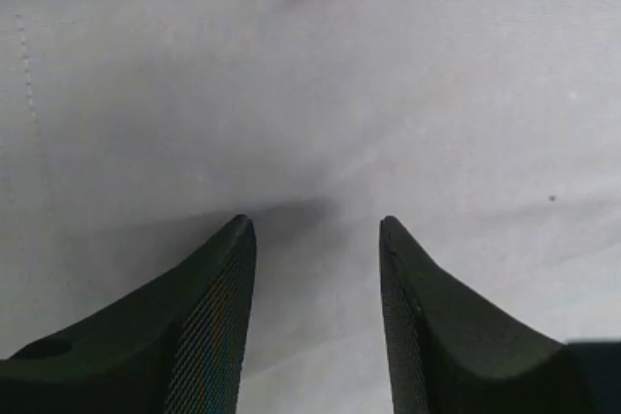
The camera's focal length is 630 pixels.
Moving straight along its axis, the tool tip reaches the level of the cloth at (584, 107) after 4.9 centimeters.
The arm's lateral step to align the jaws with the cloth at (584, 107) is 8.0 centimeters to the right.
